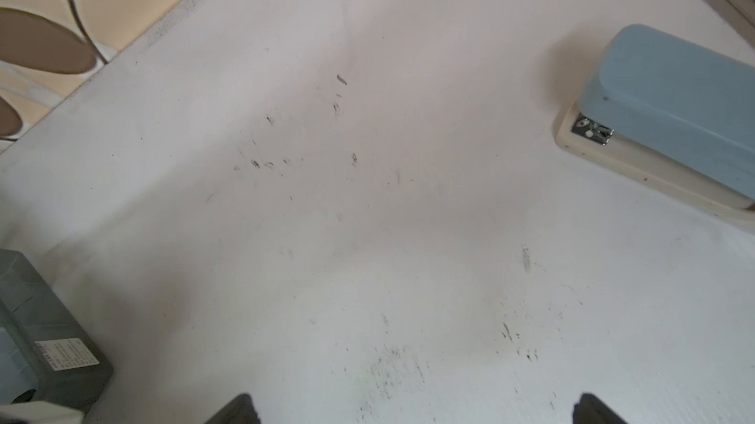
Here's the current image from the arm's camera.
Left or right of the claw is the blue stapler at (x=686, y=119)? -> right
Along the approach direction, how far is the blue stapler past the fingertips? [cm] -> 7.8
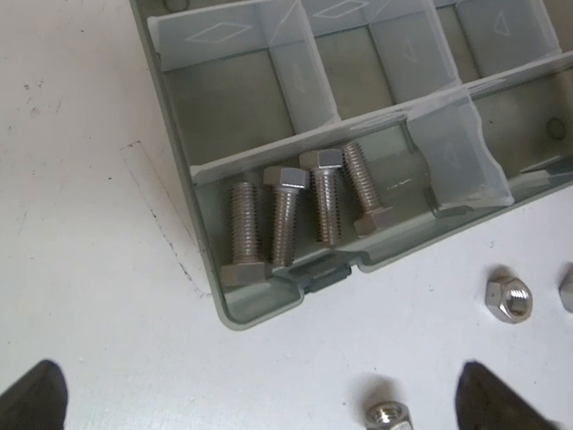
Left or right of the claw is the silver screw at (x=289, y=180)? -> right
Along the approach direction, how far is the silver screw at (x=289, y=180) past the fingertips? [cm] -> 11.6
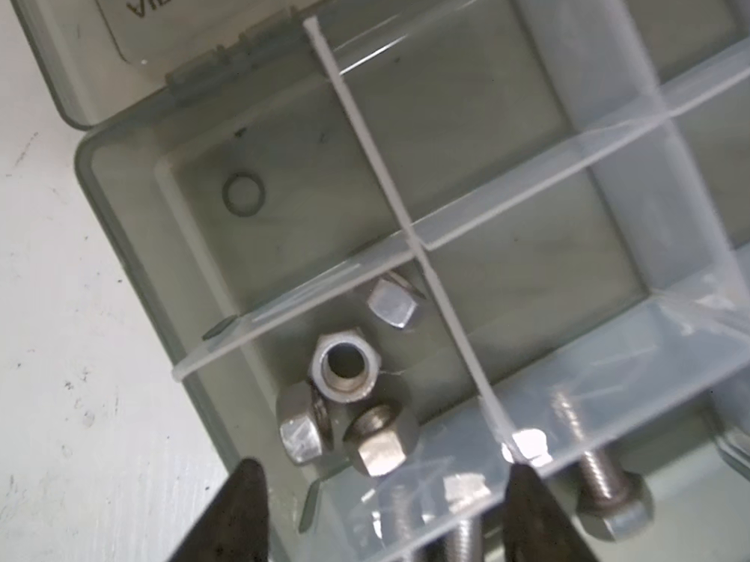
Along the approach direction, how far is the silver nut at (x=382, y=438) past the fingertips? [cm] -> 5.2
